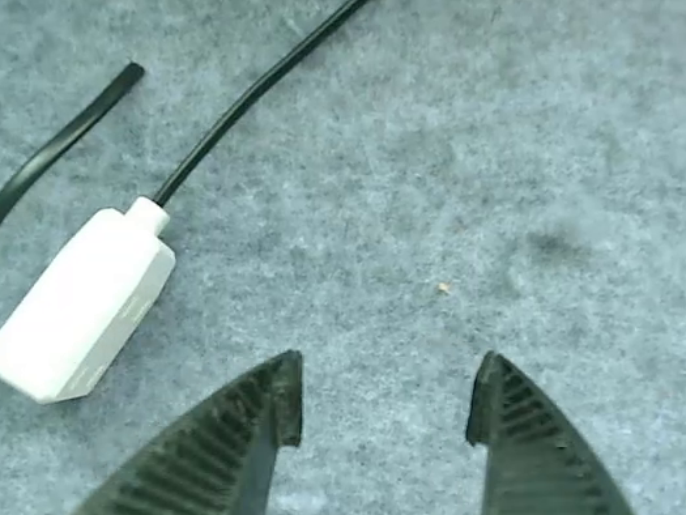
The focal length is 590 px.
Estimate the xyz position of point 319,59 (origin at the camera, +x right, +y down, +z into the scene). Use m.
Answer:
(-0.007, -0.061, 0.182)

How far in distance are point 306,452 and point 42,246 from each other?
98 mm

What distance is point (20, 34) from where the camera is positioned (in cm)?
17.9

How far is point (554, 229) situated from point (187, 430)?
0.127 metres

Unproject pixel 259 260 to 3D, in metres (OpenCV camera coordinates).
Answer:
(-0.025, 0.001, 0.176)

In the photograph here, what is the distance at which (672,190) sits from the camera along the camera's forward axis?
0.184 meters

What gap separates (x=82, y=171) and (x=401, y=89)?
0.099 meters

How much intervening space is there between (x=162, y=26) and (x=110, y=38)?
16 millimetres

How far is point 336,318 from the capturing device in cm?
17.5

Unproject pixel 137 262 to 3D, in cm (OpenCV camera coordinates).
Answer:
(-5.2, 0.1, 15.0)

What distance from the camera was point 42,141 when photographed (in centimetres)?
17.7

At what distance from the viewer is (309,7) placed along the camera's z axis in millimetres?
184

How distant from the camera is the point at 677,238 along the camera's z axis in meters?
0.182

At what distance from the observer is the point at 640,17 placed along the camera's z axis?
18.9 cm

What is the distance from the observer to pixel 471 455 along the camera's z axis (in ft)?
0.566

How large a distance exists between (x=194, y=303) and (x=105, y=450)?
48 mm

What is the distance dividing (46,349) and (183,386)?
0.041m

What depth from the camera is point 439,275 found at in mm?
177
